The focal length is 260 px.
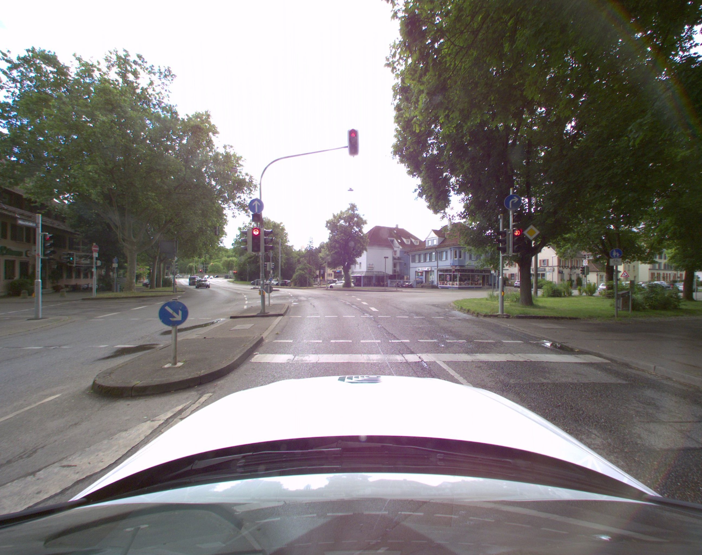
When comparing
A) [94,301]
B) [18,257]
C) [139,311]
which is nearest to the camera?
[139,311]

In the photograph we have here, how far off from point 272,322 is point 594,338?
9.11 meters

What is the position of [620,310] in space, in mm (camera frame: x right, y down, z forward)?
(12761, 1636, 12663)

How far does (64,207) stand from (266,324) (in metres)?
29.1

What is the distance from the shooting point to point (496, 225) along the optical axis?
12576 millimetres

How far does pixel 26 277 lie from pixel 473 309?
3577 cm

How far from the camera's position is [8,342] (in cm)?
662

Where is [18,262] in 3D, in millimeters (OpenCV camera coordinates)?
(-28316, -1088, 22019)

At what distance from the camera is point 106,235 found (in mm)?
27034

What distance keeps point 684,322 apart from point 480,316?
24.4 feet

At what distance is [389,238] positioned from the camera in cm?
6183

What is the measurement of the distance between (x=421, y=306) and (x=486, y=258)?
14.2 ft

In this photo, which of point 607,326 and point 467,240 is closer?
point 607,326

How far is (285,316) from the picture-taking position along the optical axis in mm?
10374

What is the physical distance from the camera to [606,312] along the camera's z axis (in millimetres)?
11922

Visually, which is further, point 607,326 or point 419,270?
point 419,270

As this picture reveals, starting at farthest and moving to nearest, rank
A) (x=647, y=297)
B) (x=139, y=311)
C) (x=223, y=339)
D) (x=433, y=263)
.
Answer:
(x=433, y=263)
(x=647, y=297)
(x=139, y=311)
(x=223, y=339)

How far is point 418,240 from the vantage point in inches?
2499

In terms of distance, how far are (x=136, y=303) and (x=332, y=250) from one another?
22680mm

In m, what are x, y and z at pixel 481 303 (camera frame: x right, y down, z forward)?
(7.78, 1.67, 16.23)

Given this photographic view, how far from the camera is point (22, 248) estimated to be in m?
22.4

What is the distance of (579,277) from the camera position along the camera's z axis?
51.5m
